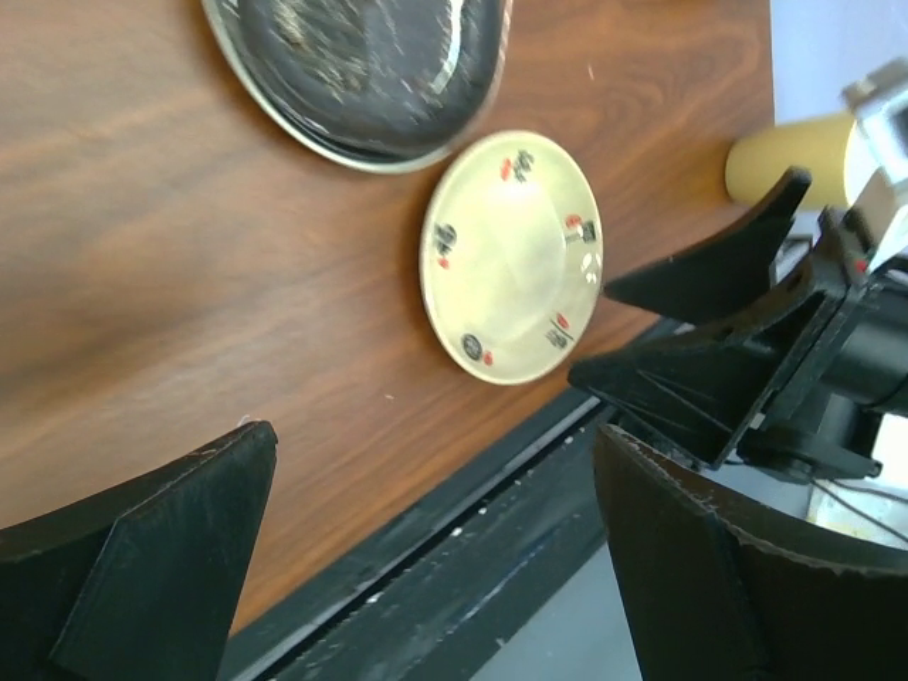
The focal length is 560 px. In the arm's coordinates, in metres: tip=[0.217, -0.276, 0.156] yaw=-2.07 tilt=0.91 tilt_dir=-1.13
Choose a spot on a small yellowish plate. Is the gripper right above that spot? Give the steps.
Small yellowish plate: pixel (512, 230)
Going straight down, the gripper lands at: (254, 359)
Offset right in the picture ~ 0.163 m
Offset up in the picture ~ 0.066 m
Picture right, in the arm's axes = (cos(yaw), sin(yaw)) = (cos(-2.07), sin(-2.07)) = (-0.479, -0.878)
Picture up, in the arm's axes = (-sin(yaw), cos(yaw)) = (0.878, -0.479)
Move = offset right * picture right + offset up * picture up = 0.163 * (-0.479, -0.878) + 0.066 * (0.878, -0.479) = (-0.020, -0.175) m
New position = tip + move = (0.217, -0.276) + (-0.020, -0.175) = (0.197, -0.451) m
Distance to move = sqrt((-0.020)**2 + (-0.175)**2) = 0.176 m
Lined up (within 0.02 m)? 0.176 >= 0.02, so no
